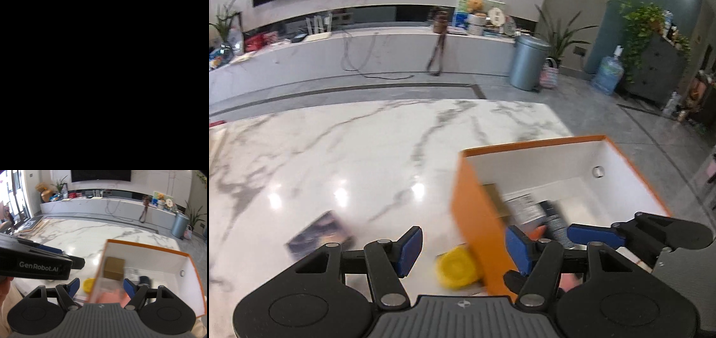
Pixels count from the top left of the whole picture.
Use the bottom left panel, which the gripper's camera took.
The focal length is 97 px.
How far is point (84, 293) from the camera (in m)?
0.276
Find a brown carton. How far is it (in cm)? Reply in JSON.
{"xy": [113, 268], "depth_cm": 28.5}
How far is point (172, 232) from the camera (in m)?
1.296
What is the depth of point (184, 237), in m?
1.213
